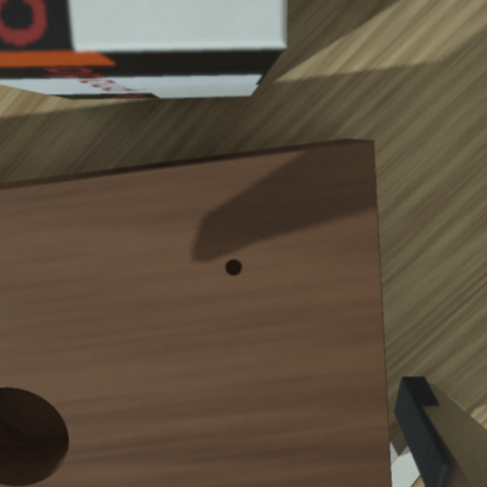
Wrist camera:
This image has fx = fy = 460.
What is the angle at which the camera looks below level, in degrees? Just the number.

76

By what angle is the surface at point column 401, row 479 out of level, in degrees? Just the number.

0

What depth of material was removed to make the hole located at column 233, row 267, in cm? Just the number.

0.6

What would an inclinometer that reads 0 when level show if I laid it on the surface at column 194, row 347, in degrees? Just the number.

0

